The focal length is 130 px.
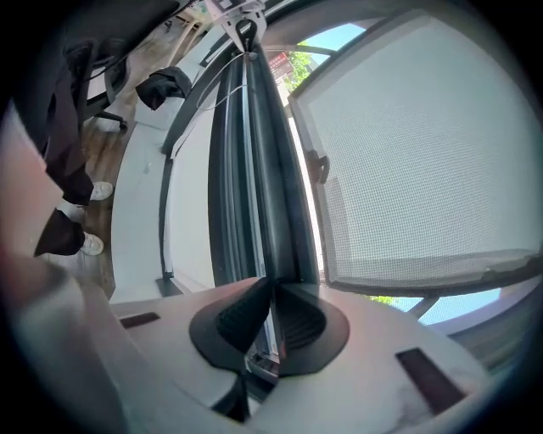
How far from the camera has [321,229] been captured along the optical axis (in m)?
0.38

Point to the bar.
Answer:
(259, 169)

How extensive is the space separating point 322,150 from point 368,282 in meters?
0.43

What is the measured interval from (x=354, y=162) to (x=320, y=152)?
0.13m

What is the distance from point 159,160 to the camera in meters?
0.72

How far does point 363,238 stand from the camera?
0.984ft

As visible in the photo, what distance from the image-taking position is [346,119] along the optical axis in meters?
0.31

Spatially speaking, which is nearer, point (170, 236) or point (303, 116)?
point (303, 116)

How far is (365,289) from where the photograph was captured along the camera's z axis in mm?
255

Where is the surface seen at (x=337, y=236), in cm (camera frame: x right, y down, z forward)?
(20.2, 6.8, 36.6)

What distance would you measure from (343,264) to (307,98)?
653 millimetres

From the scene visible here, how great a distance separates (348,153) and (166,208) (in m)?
1.02

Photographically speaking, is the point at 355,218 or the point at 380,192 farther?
the point at 355,218

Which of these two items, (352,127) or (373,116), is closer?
(373,116)

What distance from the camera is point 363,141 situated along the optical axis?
0.929ft

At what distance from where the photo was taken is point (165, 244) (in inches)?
26.49

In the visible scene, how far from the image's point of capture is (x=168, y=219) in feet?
2.21

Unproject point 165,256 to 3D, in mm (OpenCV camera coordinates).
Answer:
(-679, 273, 661)
